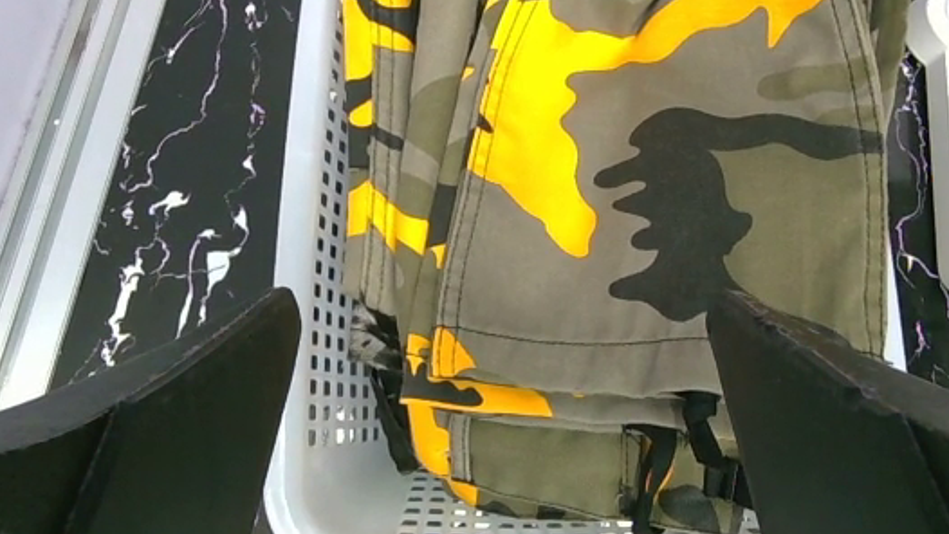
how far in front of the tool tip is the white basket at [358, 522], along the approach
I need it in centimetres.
about 0.7cm
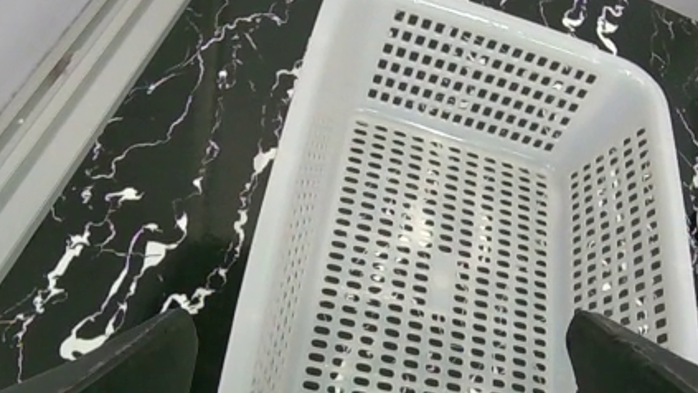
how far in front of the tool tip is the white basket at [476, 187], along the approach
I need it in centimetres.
about 29.2cm
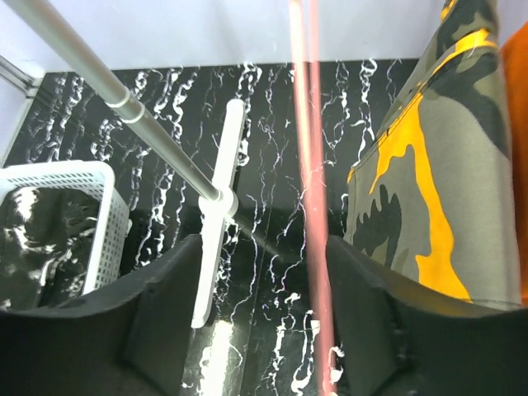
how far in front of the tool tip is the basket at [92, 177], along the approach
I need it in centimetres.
about 26.8cm
